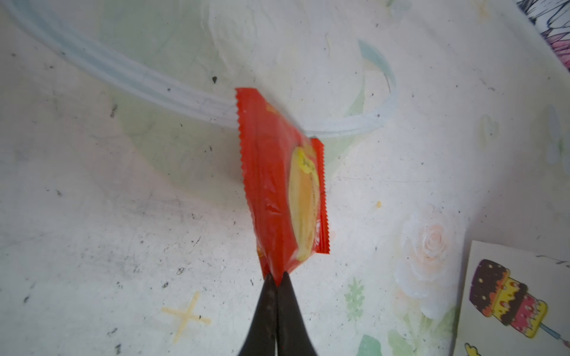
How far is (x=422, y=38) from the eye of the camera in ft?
0.684

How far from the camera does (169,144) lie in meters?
0.131

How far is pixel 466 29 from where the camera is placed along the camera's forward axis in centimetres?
23.3

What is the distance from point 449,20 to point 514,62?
0.434 feet

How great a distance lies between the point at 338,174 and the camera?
0.570ft

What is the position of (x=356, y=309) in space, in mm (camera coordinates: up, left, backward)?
(-117, -71, -180)

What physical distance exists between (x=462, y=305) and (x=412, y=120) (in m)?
0.196

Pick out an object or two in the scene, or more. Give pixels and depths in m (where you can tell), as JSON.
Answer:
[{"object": "red packet", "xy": [277, 185]}, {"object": "table", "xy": [92, 216], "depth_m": 0.118}, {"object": "clear plastic container", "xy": [139, 77]}]

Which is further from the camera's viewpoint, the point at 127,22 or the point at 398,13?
the point at 398,13

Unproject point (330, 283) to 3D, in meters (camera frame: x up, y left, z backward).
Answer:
(-0.089, -0.045, -0.171)

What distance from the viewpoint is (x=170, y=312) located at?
0.132m

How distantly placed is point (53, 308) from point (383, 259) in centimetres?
24.0

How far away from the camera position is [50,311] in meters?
0.112

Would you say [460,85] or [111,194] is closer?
[111,194]

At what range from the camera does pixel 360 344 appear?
0.182 metres

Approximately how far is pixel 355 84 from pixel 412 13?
10.5 centimetres

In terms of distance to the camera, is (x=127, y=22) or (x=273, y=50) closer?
(x=127, y=22)

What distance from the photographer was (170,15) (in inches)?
5.18
